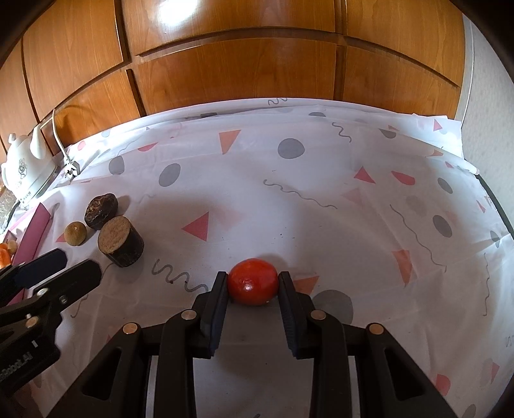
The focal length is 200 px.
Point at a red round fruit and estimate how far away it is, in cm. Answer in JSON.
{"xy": [253, 281], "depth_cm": 10.4}
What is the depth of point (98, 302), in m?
0.113
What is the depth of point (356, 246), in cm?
13.4
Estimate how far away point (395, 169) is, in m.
0.193
